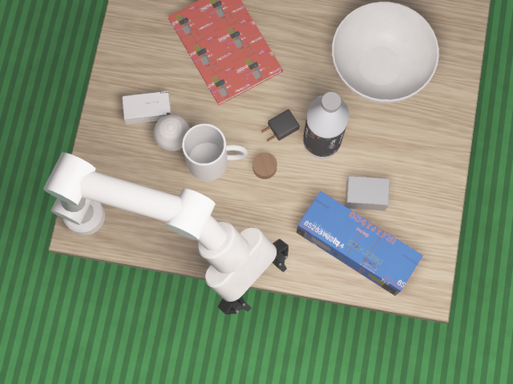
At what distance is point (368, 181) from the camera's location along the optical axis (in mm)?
1557

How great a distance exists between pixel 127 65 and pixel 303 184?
391 millimetres

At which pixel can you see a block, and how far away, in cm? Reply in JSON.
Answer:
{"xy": [367, 193], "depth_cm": 155.2}

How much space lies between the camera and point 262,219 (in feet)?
5.213

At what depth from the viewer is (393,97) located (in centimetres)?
161.8

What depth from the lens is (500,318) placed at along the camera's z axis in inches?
90.12

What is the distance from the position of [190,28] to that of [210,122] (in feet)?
0.594

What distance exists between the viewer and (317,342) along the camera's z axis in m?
2.275

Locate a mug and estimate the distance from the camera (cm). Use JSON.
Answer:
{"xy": [207, 150], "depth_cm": 161.5}

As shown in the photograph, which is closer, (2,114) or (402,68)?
(402,68)

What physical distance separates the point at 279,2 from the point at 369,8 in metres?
0.175

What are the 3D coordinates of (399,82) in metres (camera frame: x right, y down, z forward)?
(0.259, -0.198, 1.643)

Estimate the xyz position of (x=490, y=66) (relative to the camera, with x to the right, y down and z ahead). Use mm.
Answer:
(633, -339, 2450)

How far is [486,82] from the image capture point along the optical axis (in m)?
2.440

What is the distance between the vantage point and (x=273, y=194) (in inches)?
62.98

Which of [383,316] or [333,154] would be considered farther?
[383,316]

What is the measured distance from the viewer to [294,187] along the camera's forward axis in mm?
1603

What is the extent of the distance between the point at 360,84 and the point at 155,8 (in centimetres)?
40.6
